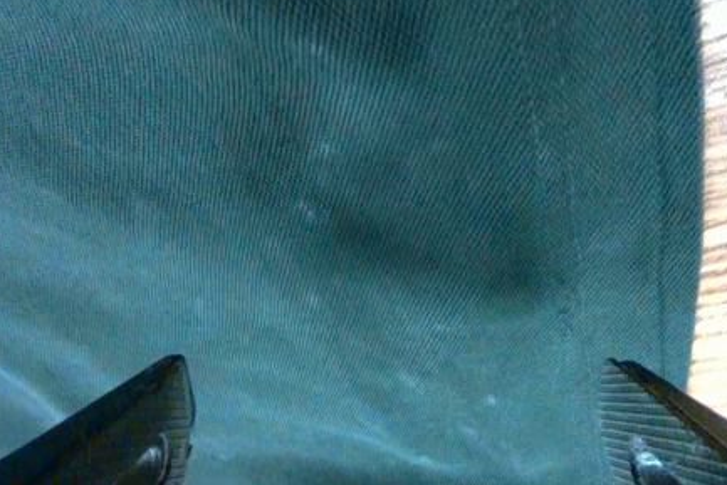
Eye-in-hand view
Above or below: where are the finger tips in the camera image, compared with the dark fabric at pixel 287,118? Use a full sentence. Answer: In the camera image, the finger tips are below the dark fabric at pixel 287,118.
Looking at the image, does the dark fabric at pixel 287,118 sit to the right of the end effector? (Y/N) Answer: N.
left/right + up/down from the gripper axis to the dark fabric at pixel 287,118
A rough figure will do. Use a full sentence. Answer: It's 2 cm to the left and 4 cm up in the gripper's frame.
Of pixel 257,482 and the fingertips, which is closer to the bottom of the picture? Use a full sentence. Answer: Pixel 257,482 is closer to the bottom edge than the fingertips.
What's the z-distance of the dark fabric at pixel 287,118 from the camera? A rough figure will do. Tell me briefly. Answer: It's roughly 9 cm from the lens.
